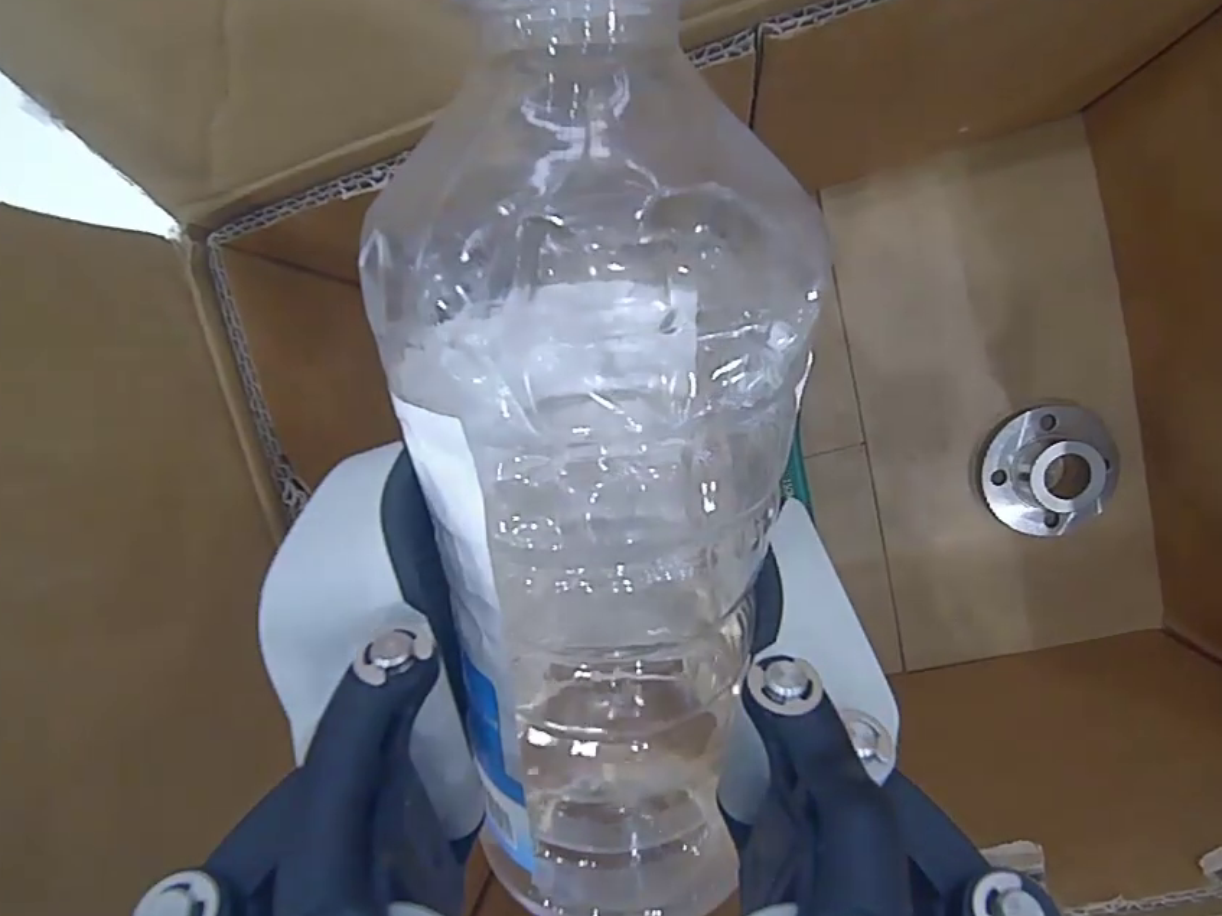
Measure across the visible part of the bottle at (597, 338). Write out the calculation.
Physical span ≈ 5.9 cm
Opposite edges: (367, 303), (806, 370)
Span in the image = √((806 − 367)² + (370 − 303)²) = 444 px
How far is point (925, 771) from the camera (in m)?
0.249
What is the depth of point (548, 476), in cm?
8.7
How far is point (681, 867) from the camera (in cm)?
12.6
